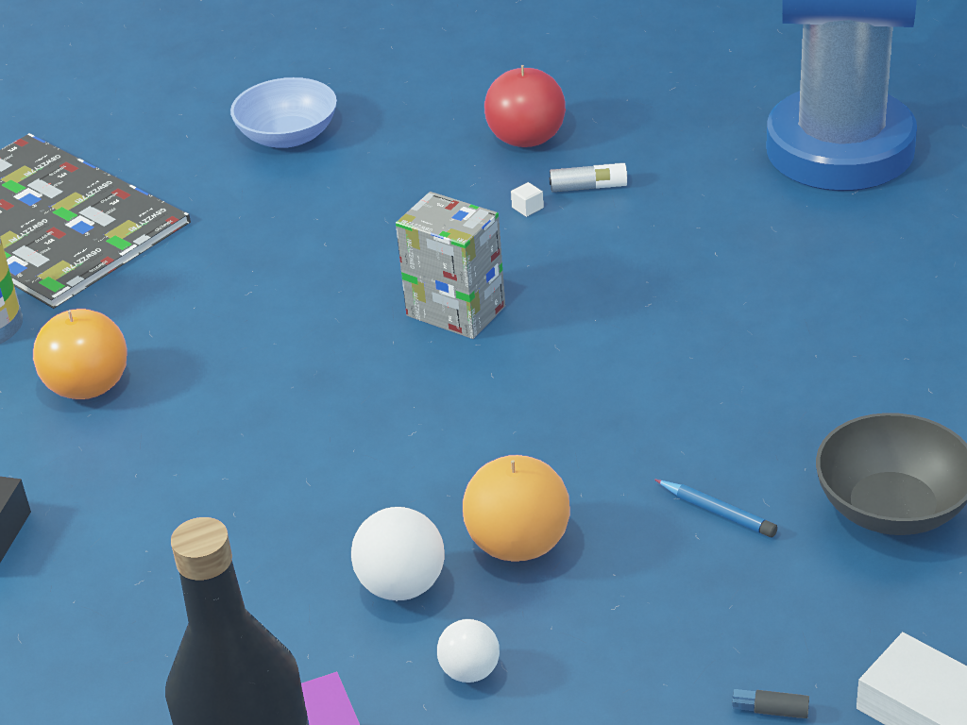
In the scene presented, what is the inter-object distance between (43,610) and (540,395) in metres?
0.426

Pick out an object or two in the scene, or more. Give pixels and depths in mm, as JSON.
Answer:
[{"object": "plug", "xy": [771, 702], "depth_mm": 1252}, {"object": "block", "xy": [527, 199], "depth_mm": 1714}]

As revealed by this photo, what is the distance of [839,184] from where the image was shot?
1.716m

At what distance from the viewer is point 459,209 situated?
1569mm

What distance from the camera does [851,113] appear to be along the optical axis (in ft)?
5.581

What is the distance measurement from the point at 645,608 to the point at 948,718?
23.2cm

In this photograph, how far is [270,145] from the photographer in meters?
1.825

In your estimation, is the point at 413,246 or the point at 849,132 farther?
the point at 849,132

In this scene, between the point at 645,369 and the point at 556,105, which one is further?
the point at 556,105

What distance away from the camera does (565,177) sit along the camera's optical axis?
174.0 cm

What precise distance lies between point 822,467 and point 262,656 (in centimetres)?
52.2

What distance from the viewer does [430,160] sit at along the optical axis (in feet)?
5.940

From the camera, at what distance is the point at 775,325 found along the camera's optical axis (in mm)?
1580

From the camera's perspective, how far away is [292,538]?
4.664 ft

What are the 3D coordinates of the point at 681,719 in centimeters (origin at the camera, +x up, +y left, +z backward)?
(-23.9, -13.2, -126.2)

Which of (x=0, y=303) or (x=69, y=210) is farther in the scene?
(x=69, y=210)

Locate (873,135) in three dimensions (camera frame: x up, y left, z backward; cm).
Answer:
(20.7, -35.6, -172.4)

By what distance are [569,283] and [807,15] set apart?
31.1cm
